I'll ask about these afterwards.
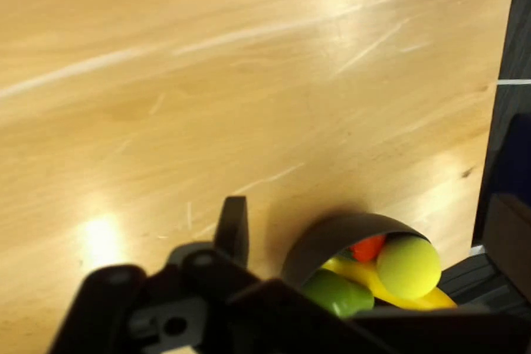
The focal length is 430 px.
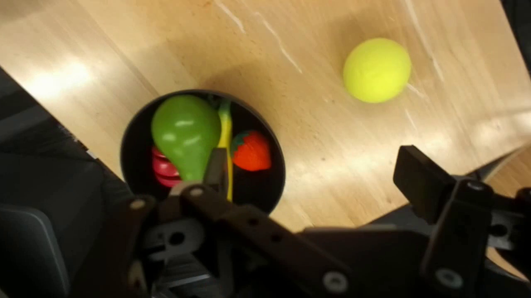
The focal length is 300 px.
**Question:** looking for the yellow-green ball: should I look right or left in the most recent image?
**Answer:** right

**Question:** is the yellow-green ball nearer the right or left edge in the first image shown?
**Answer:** right

